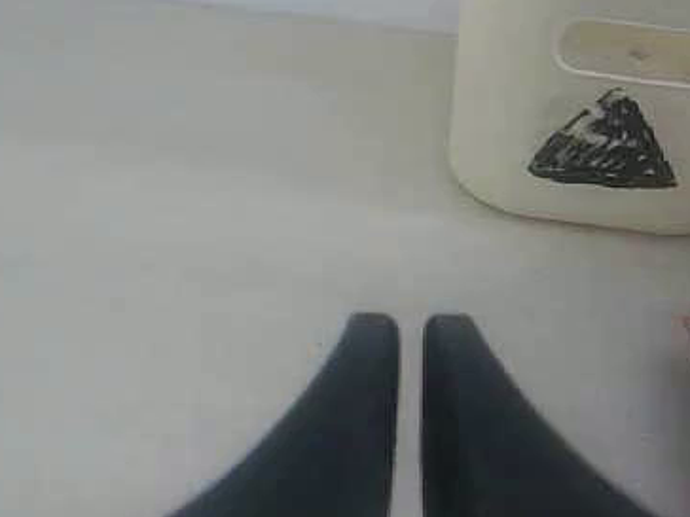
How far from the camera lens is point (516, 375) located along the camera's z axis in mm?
384

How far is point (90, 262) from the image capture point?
426 millimetres

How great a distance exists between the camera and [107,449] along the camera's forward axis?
0.345 meters

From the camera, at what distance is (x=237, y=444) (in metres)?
0.350

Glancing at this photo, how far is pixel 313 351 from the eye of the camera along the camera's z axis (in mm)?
390

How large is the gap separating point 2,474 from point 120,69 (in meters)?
0.304

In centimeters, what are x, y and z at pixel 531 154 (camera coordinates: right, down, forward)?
(9.0, -5.0, 44.3)

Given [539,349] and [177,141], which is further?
[177,141]

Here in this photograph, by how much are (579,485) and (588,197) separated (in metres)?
0.397

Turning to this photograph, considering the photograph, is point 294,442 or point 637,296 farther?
point 637,296

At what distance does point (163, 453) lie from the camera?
345 millimetres

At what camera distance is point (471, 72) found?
1.434ft

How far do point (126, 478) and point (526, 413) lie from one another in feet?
0.886

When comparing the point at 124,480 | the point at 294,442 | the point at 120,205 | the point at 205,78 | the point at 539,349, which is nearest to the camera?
the point at 294,442

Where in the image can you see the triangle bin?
[628,36]

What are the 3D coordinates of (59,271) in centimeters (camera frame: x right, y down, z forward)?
(-12.2, 0.5, 42.0)

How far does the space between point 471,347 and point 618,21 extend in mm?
324

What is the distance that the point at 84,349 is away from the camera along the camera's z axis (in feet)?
1.257
